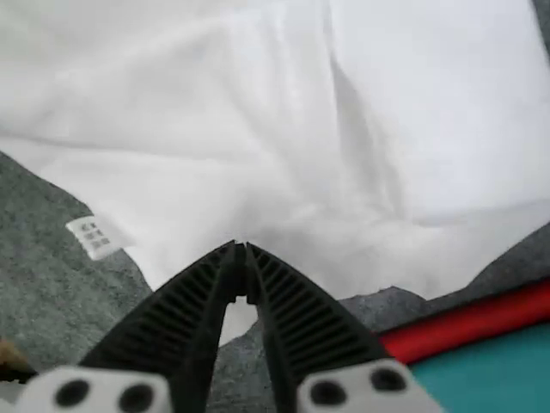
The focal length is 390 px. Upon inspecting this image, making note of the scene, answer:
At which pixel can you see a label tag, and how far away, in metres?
(92,233), 0.175 metres

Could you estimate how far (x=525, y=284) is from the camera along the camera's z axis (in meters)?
0.161

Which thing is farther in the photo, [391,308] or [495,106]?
[391,308]

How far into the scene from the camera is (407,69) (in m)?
0.125

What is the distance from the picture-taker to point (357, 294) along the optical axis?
0.580 ft

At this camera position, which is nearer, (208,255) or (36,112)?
(208,255)

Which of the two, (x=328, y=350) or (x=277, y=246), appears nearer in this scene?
(x=328, y=350)

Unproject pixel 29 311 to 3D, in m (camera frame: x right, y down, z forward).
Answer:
(-0.132, 0.061, 0.215)

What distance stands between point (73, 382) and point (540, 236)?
0.161 metres

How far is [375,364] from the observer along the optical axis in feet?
0.260

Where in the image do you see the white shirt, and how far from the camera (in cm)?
[258,112], 13.7 cm

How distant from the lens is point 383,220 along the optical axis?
15.5 centimetres

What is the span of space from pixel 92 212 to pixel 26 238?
0.042 m

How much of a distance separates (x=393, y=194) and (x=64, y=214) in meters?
0.142

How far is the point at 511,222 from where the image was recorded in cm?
14.9

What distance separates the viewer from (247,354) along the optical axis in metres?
0.209

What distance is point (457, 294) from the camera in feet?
0.555

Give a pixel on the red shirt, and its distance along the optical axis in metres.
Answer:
(482,329), 0.160 metres

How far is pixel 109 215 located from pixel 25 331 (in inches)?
4.45

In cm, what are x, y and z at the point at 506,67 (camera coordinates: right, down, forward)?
(7.3, -4.1, 12.1)
